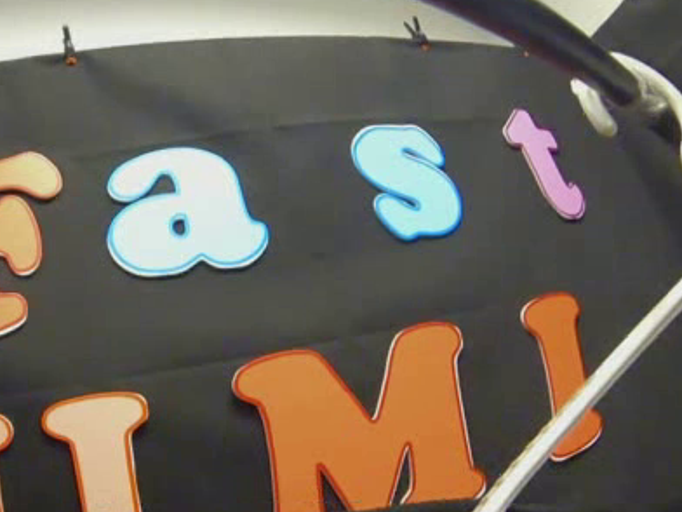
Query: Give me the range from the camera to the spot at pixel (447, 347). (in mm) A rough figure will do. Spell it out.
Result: Seven hundred sixty-six millimetres.
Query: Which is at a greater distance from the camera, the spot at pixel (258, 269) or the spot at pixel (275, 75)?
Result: The spot at pixel (275, 75).
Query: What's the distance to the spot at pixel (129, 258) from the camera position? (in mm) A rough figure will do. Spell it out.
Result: Six hundred fifty-two millimetres.
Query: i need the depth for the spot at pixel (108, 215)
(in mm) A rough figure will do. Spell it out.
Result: Six hundred sixty-five millimetres.
